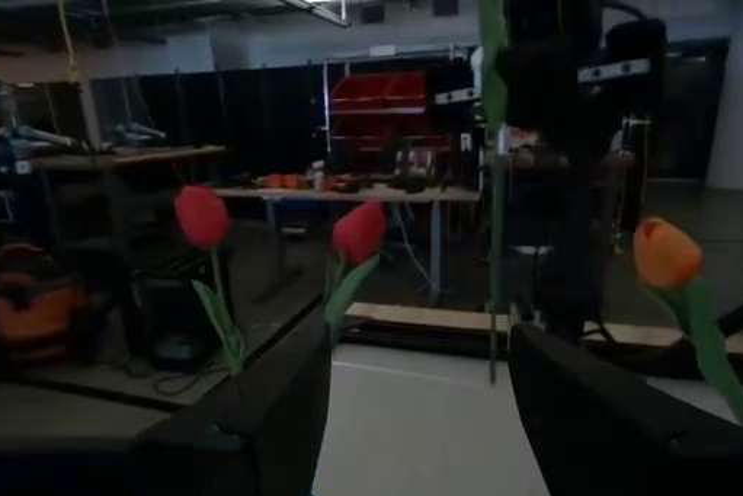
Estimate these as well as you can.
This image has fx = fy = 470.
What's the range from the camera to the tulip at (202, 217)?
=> 35.1 cm
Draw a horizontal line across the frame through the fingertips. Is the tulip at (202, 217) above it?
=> Yes
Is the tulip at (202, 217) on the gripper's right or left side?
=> Left
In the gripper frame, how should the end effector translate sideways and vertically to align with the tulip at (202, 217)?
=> 14.6 cm left, then 3.0 cm down
